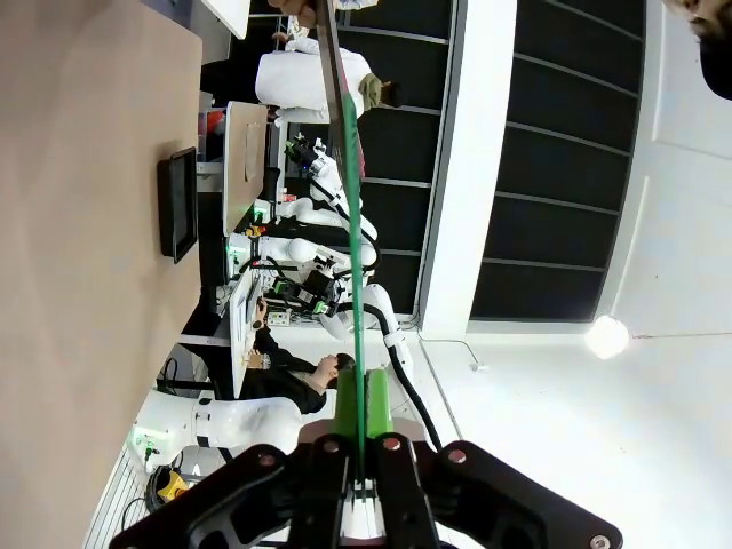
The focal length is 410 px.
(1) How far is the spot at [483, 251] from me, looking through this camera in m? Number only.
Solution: 4.98
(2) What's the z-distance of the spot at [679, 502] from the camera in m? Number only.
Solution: 2.70
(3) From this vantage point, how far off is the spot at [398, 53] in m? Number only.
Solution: 4.15
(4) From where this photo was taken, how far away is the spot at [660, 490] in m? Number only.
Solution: 2.89
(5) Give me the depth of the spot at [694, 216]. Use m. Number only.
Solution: 3.68
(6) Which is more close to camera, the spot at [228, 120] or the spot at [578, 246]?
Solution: spot at [228, 120]
